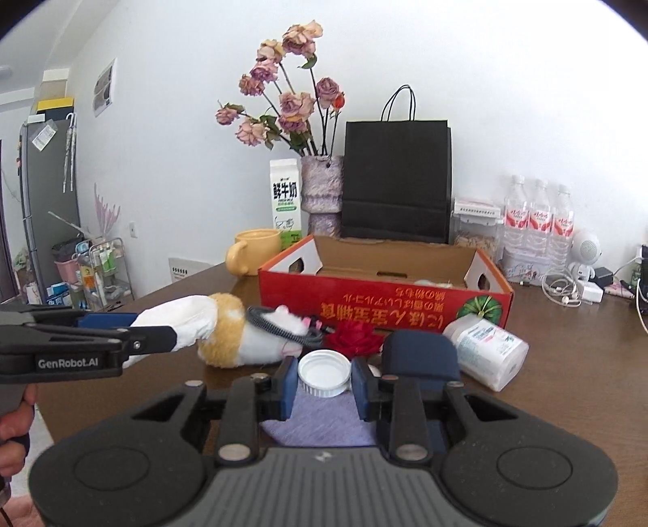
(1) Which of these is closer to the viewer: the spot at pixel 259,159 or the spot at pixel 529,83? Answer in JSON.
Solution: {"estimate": "spot at pixel 529,83"}
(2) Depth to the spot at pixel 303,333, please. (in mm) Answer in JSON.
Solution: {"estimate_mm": 321}
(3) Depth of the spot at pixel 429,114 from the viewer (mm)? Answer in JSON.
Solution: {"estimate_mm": 625}
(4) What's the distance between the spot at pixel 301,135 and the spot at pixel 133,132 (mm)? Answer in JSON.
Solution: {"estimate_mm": 1212}
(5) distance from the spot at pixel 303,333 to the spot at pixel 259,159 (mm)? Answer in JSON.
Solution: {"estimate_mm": 790}
